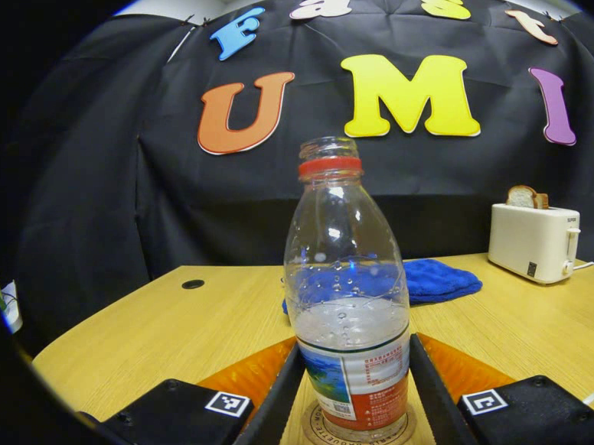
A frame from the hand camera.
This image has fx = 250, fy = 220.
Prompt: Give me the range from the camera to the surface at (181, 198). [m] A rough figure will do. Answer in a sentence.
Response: The depth of the surface at (181, 198) is 0.64 metres.

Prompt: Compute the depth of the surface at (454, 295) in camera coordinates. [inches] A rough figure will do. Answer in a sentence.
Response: From where the picture was taken, the surface at (454, 295) is about 12 inches away.

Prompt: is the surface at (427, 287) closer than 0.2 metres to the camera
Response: No

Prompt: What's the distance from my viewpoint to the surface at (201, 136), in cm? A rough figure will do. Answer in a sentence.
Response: Along the camera's viewing axis, the surface at (201, 136) is 61 centimetres out.

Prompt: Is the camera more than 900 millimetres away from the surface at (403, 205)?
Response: No

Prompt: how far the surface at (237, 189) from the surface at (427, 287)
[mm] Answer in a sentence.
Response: From the surface at (237, 189) to the surface at (427, 287) it is 486 millimetres.

